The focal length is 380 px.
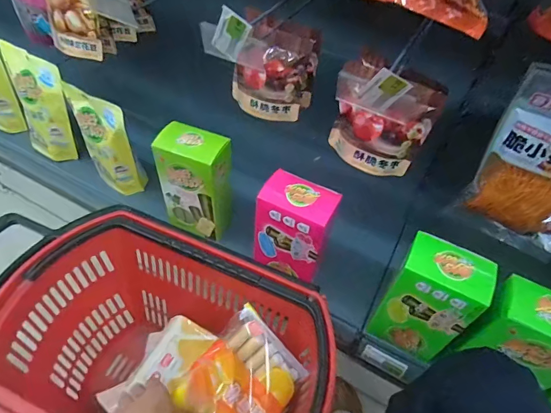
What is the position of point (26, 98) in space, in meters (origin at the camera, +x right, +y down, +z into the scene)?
(-0.553, -0.240, 0.849)

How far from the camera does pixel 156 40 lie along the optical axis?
2.812 ft

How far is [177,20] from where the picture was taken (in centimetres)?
83.7

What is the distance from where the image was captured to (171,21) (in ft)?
2.75

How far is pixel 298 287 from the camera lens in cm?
59.3

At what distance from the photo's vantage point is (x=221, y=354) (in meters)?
0.55

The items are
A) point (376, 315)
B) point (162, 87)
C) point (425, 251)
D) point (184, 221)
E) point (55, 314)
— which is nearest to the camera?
point (425, 251)

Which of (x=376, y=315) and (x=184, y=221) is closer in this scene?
(x=376, y=315)

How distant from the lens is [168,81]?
906 millimetres

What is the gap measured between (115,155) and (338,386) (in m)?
0.65

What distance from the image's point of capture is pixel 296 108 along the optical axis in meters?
0.68

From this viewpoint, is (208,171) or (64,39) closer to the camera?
(208,171)

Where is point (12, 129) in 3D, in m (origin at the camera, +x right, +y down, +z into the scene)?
(-0.659, -0.193, 0.955)

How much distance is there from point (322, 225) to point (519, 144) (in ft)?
0.97

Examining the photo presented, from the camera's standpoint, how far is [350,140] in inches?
24.17

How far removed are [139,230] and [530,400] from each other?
0.57 metres

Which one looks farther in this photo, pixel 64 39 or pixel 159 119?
pixel 159 119

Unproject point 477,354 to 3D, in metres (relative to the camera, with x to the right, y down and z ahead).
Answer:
(0.251, 0.184, 0.475)

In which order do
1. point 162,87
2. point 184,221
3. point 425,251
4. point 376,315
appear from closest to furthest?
point 425,251 < point 376,315 < point 184,221 < point 162,87

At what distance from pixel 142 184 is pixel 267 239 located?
368 mm

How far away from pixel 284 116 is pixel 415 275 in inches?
13.77

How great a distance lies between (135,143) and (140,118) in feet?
0.22

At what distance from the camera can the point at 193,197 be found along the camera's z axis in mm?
741
